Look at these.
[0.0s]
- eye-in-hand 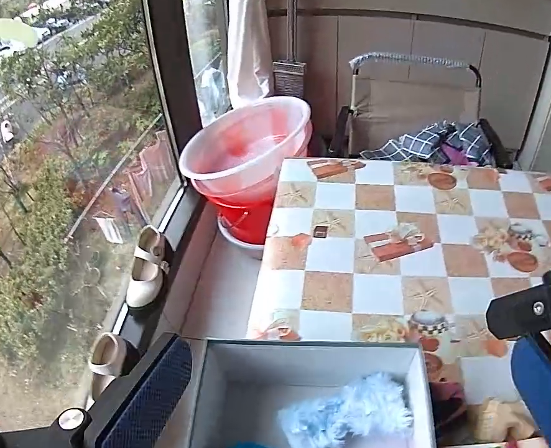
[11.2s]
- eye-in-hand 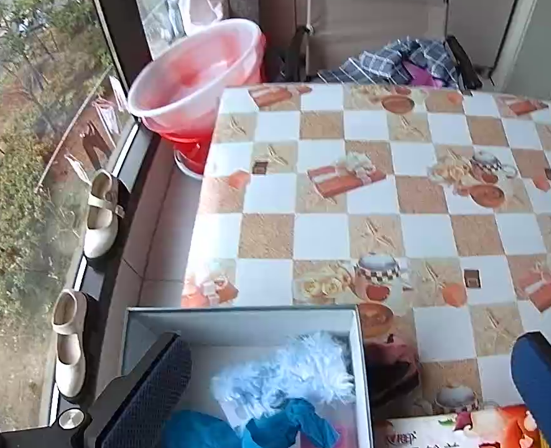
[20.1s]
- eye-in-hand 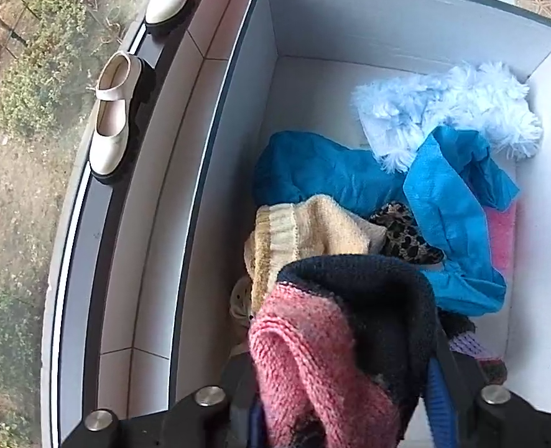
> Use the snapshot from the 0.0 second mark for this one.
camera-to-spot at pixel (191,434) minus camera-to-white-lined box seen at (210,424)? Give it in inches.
-2.0
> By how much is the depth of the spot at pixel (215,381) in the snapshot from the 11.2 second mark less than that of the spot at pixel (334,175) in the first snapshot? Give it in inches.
12.8
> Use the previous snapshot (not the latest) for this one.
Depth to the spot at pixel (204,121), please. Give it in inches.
35.6
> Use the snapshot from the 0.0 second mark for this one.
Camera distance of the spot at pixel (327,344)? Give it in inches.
13.3
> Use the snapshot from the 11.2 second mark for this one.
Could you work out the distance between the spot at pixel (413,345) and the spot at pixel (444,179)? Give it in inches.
9.5
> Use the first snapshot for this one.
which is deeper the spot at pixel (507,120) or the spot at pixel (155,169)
spot at pixel (507,120)
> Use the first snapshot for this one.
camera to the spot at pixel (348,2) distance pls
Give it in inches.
48.6
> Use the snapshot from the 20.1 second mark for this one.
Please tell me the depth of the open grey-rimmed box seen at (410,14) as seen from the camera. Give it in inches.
8.2
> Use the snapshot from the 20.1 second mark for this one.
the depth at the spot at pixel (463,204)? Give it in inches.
7.1
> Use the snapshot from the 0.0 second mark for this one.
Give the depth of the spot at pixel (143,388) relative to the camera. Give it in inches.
3.7
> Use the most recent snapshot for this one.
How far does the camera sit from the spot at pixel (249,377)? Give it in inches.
3.3
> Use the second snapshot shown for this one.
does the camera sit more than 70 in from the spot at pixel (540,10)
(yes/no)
no
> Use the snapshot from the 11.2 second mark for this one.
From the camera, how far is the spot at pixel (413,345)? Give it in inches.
14.6
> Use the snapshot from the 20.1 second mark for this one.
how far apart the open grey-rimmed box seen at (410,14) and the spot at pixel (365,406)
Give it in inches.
9.1
